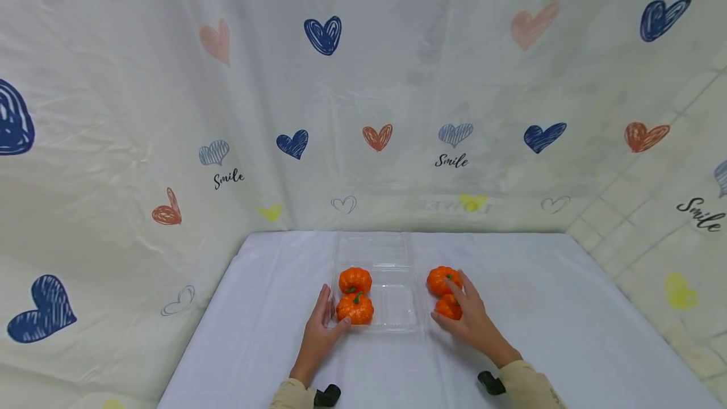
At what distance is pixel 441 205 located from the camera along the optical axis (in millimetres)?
830

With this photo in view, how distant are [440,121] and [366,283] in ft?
1.533

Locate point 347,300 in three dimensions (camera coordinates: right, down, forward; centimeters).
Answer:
(-1.7, 24.0, 60.1)

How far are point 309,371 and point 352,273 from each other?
0.742 ft

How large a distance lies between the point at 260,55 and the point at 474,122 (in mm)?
502

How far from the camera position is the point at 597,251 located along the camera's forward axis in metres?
0.722

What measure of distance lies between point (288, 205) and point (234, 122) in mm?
303

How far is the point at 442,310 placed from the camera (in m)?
0.580

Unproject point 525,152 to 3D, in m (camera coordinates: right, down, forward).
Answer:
(0.430, -0.146, 0.675)

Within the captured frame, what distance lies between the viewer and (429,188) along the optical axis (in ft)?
2.610

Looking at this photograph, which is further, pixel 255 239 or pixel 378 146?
pixel 255 239

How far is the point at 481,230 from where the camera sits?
2.852 ft

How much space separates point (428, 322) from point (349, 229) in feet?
1.322

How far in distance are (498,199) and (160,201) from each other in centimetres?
82.0

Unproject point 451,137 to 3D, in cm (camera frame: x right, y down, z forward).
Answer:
(24.5, -19.0, 67.8)

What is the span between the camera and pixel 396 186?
0.792 metres

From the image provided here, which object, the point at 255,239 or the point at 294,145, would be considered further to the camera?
the point at 255,239

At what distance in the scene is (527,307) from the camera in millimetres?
620

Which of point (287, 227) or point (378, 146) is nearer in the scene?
point (378, 146)

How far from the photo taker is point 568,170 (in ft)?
2.255

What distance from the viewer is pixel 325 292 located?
0.607 meters
